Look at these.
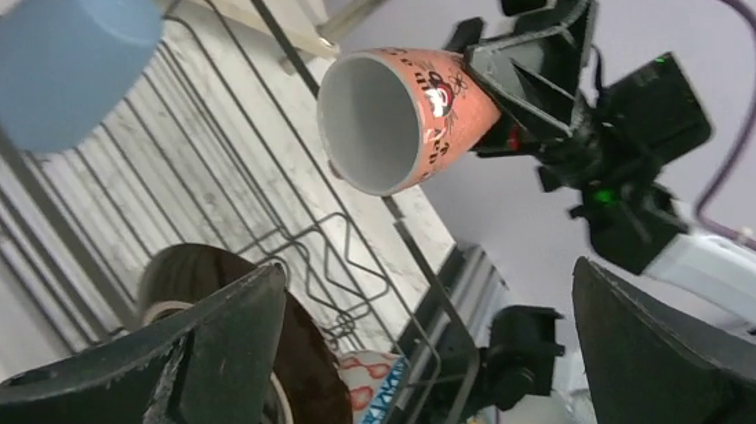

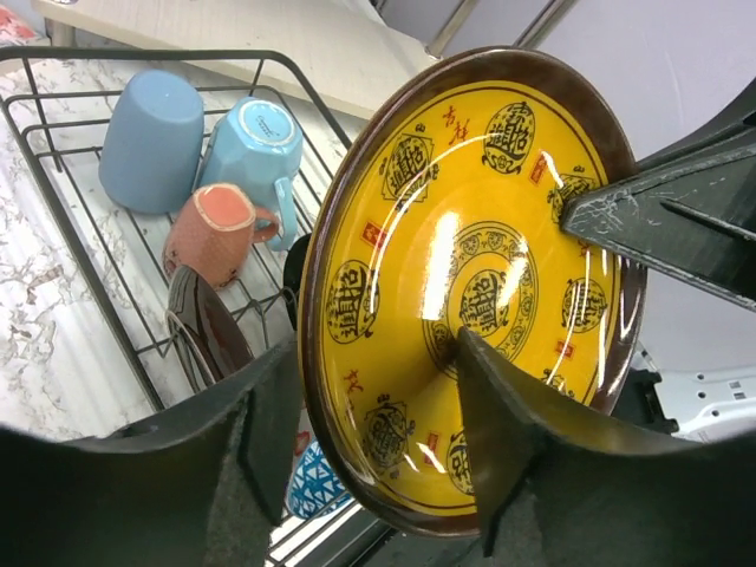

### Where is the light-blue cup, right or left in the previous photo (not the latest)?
left

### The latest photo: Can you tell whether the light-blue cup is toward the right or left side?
left

